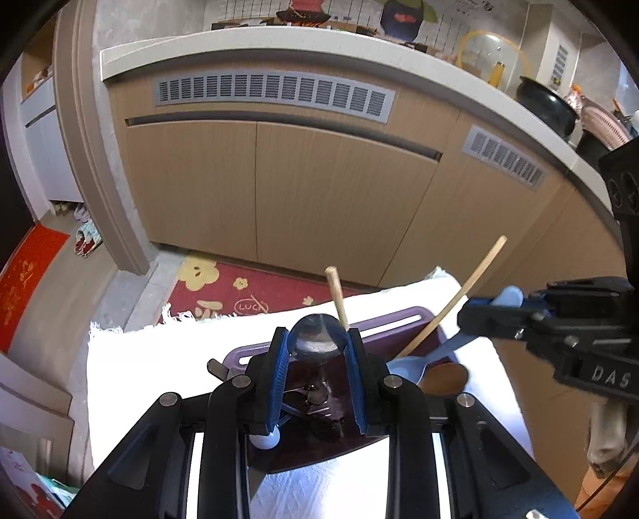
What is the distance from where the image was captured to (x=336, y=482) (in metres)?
0.19

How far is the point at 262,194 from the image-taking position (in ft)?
2.12

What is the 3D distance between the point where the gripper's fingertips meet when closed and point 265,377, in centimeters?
5.4

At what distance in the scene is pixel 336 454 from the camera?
0.13 metres

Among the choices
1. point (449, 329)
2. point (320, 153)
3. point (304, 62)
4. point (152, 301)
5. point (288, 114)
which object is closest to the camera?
point (449, 329)

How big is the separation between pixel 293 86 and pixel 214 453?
0.57 m

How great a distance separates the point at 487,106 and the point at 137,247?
1.20 meters

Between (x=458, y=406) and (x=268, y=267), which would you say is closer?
(x=458, y=406)

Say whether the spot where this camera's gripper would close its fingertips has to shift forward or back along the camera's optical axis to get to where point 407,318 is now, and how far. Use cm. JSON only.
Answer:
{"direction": "forward", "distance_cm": 7.7}

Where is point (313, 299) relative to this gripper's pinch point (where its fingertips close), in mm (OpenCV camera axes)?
(-19, 72, 808)

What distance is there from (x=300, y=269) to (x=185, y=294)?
46.2 centimetres

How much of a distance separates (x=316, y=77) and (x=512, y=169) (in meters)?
0.53

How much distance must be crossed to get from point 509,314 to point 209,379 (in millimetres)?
277

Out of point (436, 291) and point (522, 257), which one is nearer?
point (436, 291)

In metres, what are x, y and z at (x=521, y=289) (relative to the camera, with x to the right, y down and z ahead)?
(0.667, 0.059, 0.602)

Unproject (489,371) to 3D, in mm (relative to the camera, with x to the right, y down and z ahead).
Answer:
(259, 152, 285)

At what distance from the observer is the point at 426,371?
0.641 ft

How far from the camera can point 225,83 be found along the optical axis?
0.41 m

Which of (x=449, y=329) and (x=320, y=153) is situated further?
(x=320, y=153)

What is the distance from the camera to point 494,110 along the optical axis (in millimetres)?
340

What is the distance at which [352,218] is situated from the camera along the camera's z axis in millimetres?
670

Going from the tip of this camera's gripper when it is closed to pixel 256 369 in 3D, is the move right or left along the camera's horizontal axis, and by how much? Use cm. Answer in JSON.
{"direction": "left", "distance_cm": 2.3}

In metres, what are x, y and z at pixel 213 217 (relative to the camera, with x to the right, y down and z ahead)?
(-0.341, -0.175, 0.737)

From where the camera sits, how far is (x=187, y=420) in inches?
2.36

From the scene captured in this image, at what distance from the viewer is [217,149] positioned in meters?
0.55

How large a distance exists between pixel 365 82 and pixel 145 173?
693mm

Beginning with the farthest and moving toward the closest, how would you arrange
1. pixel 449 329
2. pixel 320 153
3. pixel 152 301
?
pixel 152 301 > pixel 320 153 > pixel 449 329
